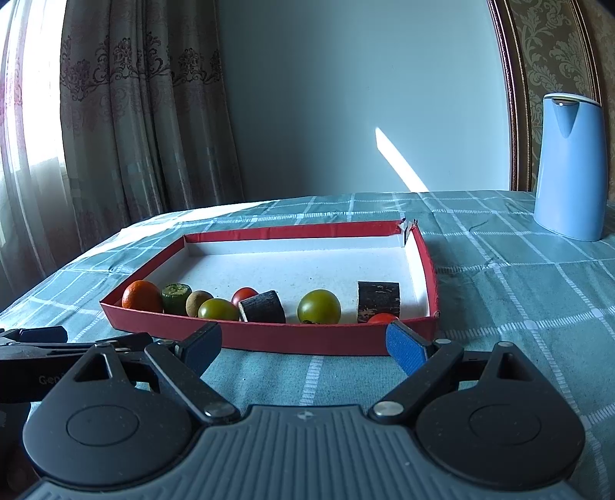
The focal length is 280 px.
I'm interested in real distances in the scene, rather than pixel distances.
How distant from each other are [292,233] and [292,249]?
0.020 meters

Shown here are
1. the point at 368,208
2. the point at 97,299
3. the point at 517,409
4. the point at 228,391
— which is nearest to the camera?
the point at 517,409

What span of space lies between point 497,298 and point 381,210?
303mm

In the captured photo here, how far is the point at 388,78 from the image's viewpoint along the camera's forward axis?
885 mm

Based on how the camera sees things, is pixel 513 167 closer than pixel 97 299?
No

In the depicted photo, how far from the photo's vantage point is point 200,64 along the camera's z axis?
1.040 meters

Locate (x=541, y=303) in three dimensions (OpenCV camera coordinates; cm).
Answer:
(21.7, 4.3, 19.4)

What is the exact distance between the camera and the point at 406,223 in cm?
32.9

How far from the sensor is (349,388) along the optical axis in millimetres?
167

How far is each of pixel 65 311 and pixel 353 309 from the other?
1.231 feet

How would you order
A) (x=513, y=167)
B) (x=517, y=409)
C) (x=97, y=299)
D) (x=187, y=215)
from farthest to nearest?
1. (x=513, y=167)
2. (x=187, y=215)
3. (x=97, y=299)
4. (x=517, y=409)

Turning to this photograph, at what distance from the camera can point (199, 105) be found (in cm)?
107.8

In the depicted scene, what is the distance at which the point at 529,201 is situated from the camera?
0.468 metres

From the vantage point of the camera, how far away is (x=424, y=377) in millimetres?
68

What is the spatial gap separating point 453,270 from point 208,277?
27.7cm

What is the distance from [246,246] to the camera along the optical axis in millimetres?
376

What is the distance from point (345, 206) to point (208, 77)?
3.568ft

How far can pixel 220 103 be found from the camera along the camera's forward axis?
1191 mm

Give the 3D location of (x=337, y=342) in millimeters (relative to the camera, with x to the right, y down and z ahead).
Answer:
(22, 58, 186)

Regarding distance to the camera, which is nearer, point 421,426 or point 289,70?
point 421,426

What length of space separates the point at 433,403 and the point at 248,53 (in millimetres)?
1429

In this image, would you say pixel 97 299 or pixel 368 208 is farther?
pixel 368 208

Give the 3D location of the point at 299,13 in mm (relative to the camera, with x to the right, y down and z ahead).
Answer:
(-23, -1029, 898)
